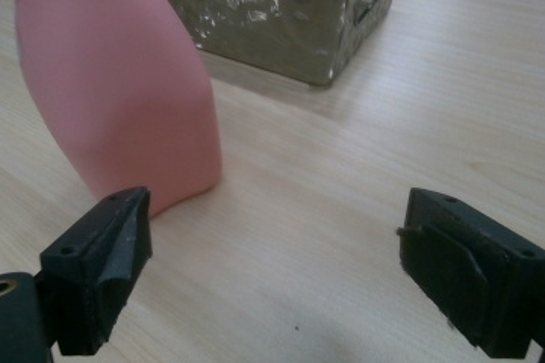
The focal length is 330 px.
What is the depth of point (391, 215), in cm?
16.7
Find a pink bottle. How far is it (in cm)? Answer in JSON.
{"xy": [114, 71], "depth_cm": 11.5}
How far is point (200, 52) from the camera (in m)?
0.274
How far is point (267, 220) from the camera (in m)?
0.170
